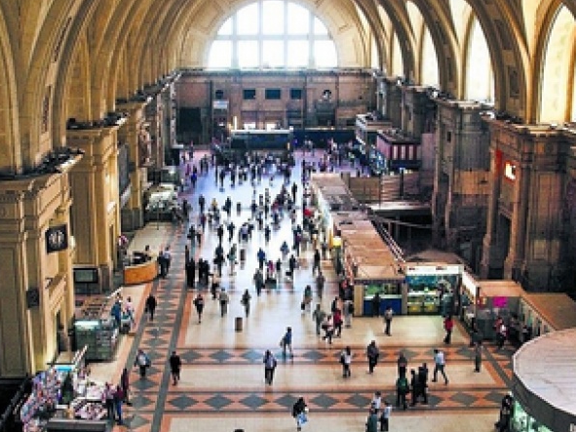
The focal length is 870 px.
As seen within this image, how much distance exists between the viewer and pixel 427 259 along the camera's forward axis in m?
33.9

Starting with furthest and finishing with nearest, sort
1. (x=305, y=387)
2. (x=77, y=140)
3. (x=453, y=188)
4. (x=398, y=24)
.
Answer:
(x=398, y=24) > (x=453, y=188) > (x=77, y=140) > (x=305, y=387)

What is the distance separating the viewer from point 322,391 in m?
22.6

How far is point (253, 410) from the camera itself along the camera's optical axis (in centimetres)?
2146

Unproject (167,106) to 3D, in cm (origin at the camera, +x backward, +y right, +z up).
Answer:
(-5827, -799, 723)

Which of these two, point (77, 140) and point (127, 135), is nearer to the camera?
point (77, 140)

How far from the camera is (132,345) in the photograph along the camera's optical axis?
84.8 feet

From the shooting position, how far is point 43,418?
20156mm

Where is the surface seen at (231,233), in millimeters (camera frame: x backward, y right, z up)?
(-37854, -2442, -762)

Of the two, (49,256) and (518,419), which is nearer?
(518,419)

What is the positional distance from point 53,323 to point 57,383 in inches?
91.5

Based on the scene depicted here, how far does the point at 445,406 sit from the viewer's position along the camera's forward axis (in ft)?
71.0

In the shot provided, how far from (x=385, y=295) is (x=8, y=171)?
13.5 meters

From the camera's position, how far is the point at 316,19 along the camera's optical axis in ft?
226

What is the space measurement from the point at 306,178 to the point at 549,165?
25.9 metres

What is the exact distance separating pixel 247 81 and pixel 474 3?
3902cm

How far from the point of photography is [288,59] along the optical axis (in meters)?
69.4

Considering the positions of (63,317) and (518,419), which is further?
(63,317)

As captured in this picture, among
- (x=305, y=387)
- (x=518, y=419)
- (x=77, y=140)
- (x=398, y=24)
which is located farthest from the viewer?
(x=398, y=24)

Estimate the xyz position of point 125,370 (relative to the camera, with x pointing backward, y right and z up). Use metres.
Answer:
(-21.94, -4.07, -3.86)

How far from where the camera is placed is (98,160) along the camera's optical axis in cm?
2919

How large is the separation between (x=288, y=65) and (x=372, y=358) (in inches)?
1904

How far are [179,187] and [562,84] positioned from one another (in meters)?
27.1
